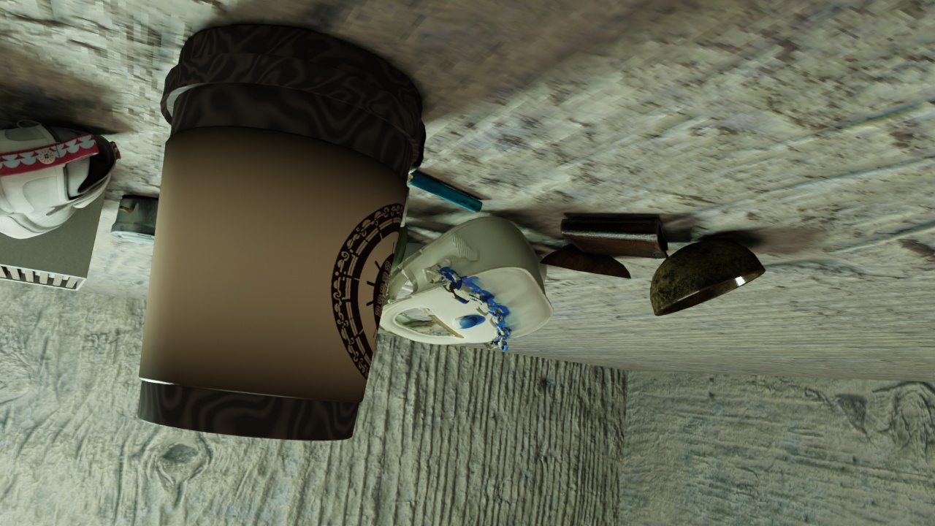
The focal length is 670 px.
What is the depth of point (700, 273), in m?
0.696
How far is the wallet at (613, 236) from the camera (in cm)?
72.1
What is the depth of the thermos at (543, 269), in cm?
85.7
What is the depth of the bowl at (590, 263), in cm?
82.6
